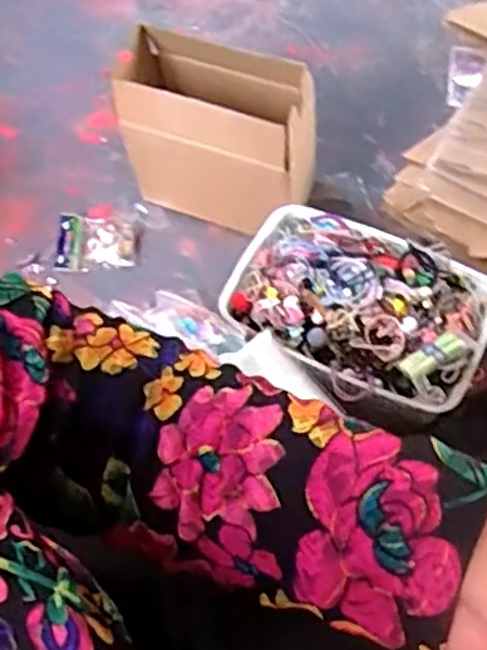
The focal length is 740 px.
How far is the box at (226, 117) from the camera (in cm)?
97.2
